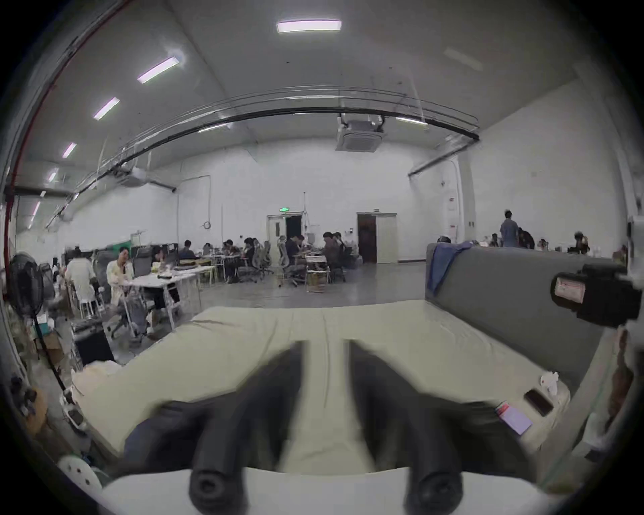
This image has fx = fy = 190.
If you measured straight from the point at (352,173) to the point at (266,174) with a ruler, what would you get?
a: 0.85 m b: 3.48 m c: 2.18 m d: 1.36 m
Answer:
b
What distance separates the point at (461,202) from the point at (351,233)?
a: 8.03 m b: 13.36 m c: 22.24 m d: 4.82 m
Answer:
d
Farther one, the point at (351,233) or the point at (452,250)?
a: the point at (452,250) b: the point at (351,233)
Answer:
b
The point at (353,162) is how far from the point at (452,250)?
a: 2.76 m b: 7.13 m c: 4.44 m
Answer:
b
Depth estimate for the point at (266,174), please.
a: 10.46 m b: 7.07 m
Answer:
b
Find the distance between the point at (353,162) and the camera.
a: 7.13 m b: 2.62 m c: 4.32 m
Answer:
a
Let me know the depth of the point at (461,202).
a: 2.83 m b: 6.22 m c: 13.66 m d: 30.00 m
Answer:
b
